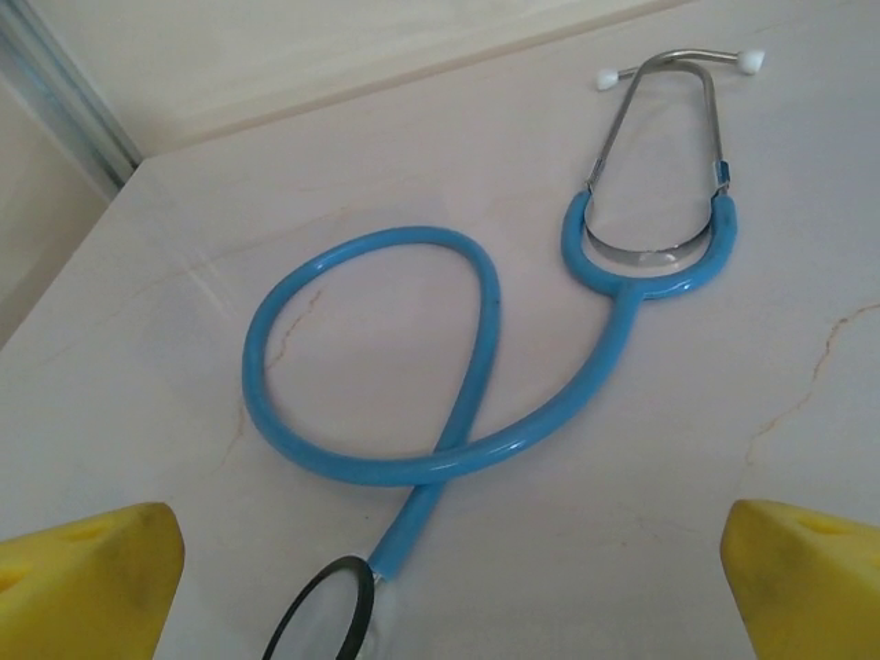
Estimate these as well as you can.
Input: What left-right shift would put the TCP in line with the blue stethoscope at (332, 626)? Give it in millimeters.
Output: left: 31
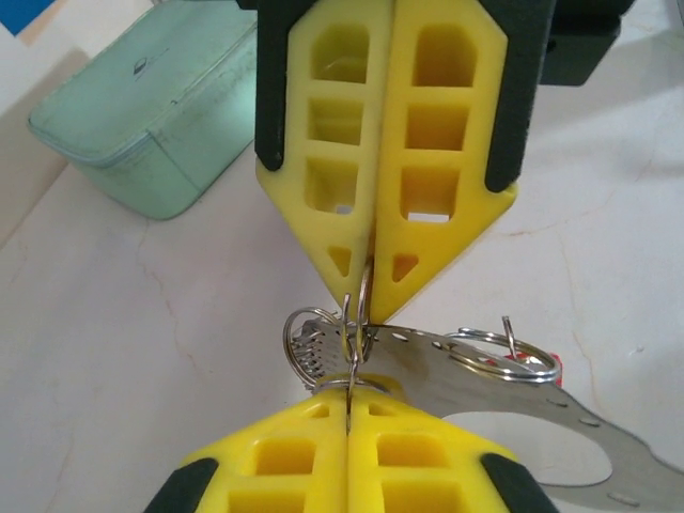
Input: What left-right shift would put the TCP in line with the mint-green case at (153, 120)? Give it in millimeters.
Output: left: 174
